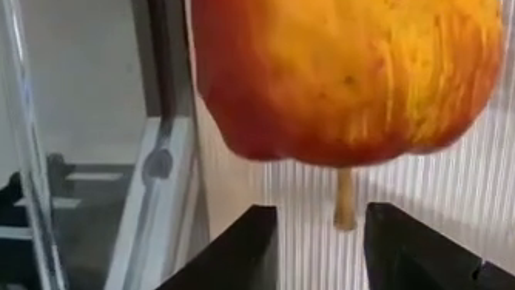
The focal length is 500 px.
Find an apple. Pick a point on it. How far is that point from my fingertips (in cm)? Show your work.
Where the fingertips would meet: pixel (327, 216), depth ≈ 10.9 cm
Apple: pixel (341, 5), depth ≈ 8.5 cm
Ahead = object depth - fingertip depth = 8.5 - 10.9 = -2.4 cm
Right of the fingertips ≈ 0.0 cm
Down from the fingertips ≈ -4.0 cm
Straight-line distance = √(ahead² + right² + down²) = √((-2.4)² + 0.0² + (-4.0)²) = 4.7 cm
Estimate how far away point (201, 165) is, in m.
0.18
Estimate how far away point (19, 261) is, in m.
0.29
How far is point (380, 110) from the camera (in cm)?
8.9
